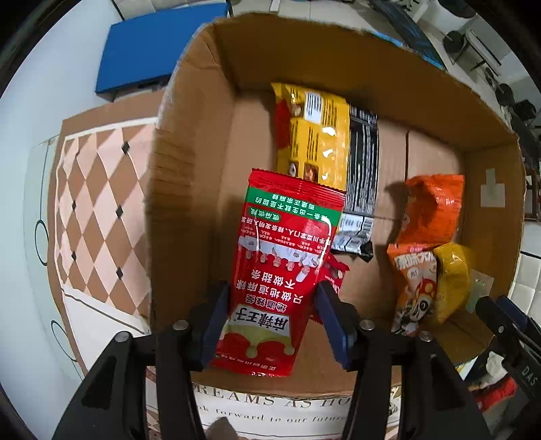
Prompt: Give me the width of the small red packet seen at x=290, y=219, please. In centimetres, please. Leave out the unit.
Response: 4.5

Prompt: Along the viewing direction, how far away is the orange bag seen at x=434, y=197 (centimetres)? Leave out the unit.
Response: 15.1

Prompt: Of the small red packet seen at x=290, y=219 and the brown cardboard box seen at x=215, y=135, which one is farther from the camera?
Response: brown cardboard box

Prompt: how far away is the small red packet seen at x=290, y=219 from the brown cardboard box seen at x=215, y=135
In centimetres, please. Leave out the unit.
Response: 10.9

